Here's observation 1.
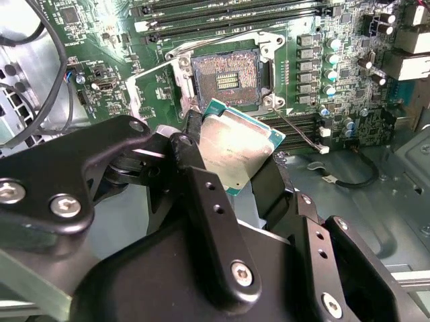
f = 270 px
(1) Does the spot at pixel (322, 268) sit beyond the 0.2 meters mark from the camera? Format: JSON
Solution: {"result": false}
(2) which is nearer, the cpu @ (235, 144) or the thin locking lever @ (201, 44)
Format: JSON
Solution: {"result": "cpu"}
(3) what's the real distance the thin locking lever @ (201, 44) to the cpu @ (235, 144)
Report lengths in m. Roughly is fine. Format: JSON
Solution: {"result_m": 0.12}
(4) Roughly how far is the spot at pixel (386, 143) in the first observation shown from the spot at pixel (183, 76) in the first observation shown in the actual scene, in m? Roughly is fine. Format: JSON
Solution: {"result_m": 0.22}
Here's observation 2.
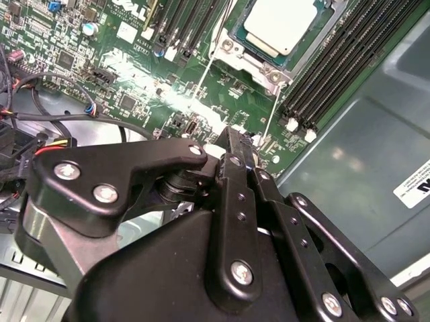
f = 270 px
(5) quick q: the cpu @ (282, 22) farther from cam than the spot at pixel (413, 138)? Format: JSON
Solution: {"result": true}
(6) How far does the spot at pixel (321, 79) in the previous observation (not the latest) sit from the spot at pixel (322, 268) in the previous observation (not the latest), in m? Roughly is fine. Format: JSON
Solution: {"result_m": 0.21}
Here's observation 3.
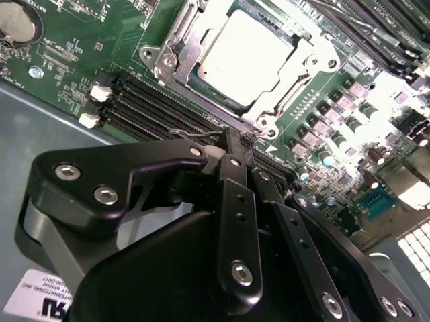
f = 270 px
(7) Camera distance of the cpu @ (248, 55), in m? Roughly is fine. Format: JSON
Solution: {"result_m": 0.15}
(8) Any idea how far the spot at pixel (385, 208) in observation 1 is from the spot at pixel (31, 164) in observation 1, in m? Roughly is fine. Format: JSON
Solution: {"result_m": 0.24}
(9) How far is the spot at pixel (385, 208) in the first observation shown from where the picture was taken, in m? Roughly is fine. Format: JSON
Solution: {"result_m": 0.21}
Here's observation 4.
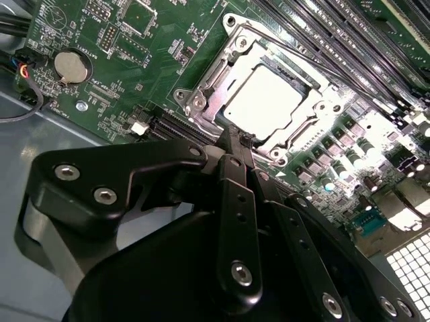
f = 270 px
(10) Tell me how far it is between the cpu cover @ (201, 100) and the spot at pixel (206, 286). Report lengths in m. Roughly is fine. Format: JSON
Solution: {"result_m": 0.13}
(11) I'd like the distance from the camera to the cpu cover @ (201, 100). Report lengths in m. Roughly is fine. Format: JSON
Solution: {"result_m": 0.18}
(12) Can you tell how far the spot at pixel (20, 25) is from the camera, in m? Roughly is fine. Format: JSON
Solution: {"result_m": 0.17}
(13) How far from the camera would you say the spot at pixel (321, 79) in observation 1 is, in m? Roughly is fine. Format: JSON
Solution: {"result_m": 0.24}
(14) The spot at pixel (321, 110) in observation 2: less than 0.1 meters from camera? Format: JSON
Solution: {"result": false}
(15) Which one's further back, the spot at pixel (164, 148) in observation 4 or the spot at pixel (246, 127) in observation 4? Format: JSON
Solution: {"result": "spot at pixel (246, 127) in observation 4"}
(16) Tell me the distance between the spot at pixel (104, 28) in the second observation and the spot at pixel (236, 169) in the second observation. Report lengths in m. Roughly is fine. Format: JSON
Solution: {"result_m": 0.17}
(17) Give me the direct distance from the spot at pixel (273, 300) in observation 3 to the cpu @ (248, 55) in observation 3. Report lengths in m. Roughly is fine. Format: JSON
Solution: {"result_m": 0.12}
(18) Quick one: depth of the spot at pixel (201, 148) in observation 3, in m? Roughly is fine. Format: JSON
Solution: {"result_m": 0.12}
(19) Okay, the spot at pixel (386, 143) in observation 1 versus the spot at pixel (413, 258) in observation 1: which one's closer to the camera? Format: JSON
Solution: {"result": "spot at pixel (413, 258) in observation 1"}
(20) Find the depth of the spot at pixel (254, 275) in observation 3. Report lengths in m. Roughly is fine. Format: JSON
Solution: {"result_m": 0.07}
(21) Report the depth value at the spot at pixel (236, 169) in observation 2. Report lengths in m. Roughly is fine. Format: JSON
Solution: {"result_m": 0.12}
